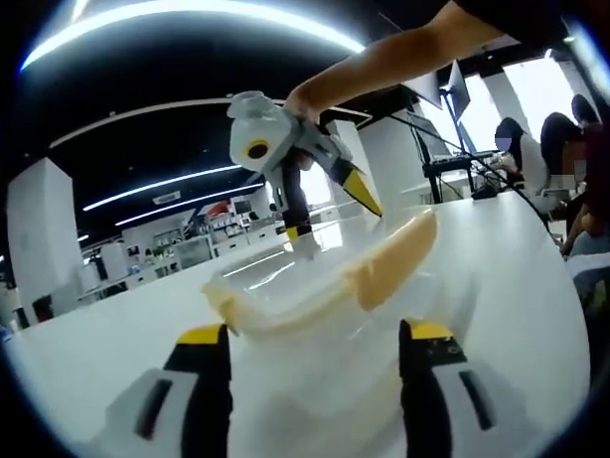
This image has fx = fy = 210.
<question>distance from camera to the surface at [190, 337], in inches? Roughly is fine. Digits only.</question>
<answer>3</answer>
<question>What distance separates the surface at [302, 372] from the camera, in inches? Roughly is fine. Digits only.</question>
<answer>5</answer>
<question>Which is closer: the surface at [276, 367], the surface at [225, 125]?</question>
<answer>surface at [276, 367]</answer>
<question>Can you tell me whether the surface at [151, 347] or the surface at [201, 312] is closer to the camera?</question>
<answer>surface at [151, 347]</answer>
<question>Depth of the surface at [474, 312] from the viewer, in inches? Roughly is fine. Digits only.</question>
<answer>5</answer>
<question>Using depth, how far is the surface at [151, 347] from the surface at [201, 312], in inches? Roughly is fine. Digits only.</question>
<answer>5</answer>
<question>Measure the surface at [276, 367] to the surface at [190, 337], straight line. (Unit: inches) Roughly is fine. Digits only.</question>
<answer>4</answer>
